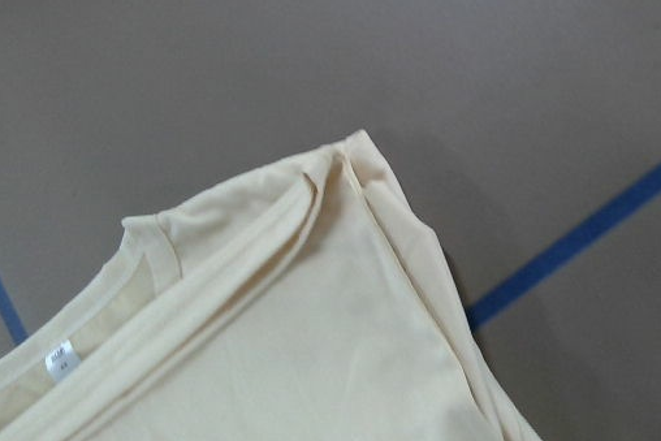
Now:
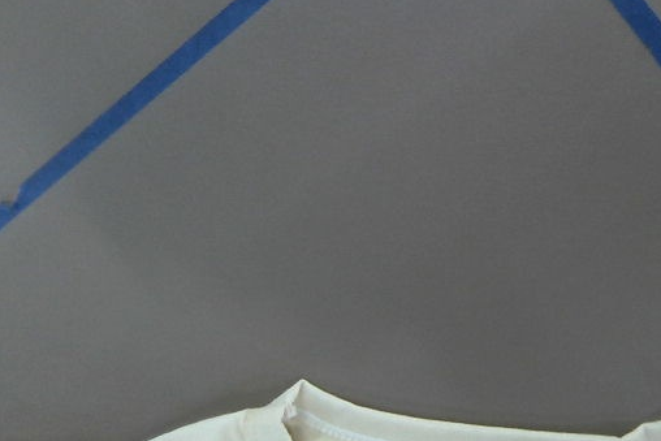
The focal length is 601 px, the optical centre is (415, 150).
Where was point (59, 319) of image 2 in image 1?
out of view
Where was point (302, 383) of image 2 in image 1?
out of view
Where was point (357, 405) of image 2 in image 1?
out of view
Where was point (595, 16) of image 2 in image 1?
out of view
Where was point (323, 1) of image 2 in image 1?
[656, 241]
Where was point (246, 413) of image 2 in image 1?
out of view
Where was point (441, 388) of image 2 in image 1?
out of view
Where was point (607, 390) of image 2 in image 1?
out of view
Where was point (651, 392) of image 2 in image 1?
out of view
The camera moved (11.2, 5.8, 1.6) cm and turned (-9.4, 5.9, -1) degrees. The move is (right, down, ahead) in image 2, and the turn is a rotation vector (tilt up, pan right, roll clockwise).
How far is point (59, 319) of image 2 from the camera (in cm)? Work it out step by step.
Same point in image 1: out of view, so can't triangulate
Depth by eye ≈ 27.3 cm
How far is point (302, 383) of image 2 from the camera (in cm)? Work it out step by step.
Same point in image 1: out of view, so can't triangulate
Depth by eye ≈ 25.3 cm
